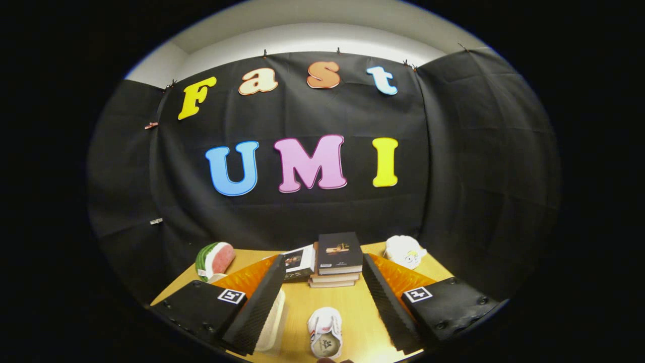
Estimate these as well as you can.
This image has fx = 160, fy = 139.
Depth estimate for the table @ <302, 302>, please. The table @ <302, 302> sits about 42.3 centimeters away.
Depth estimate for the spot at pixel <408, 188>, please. The spot at pixel <408, 188> sits about 95.1 centimeters away.
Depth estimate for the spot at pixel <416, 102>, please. The spot at pixel <416, 102> sits about 85.9 centimeters away.
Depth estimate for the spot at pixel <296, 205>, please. The spot at pixel <296, 205> sits about 87.1 centimeters away.
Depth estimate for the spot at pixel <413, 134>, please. The spot at pixel <413, 134> sits about 89.2 centimeters away.
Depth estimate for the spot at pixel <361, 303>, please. The spot at pixel <361, 303> sits about 40.2 centimeters away.
